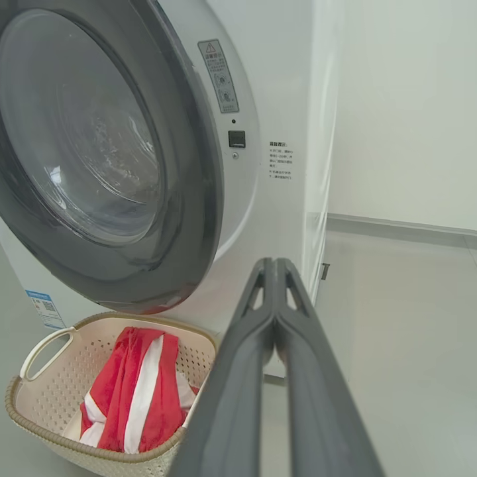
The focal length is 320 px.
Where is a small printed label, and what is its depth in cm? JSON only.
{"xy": [281, 154], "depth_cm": 39.1}
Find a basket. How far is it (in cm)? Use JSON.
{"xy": [43, 398], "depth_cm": 51.4}
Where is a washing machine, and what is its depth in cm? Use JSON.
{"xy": [67, 100], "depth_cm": 44.9}
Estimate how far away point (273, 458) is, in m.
0.517
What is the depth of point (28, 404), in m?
0.480
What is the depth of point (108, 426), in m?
0.473
